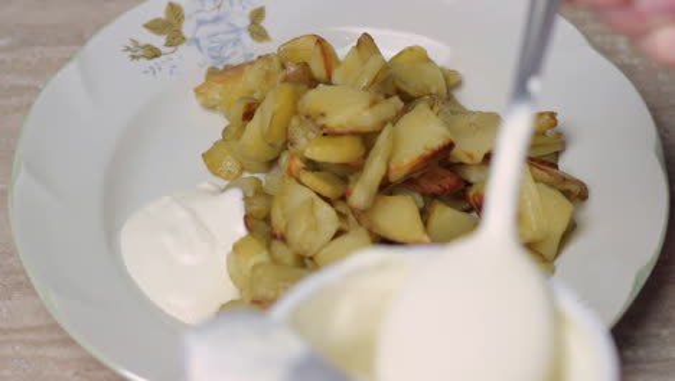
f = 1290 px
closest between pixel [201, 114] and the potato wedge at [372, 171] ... the potato wedge at [372, 171]
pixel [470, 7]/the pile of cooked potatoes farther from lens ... pixel [470, 7]
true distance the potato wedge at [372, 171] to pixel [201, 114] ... 0.10 m
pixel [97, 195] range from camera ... 0.49 m
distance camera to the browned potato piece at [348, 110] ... 0.47 m
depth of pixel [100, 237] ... 0.47 m
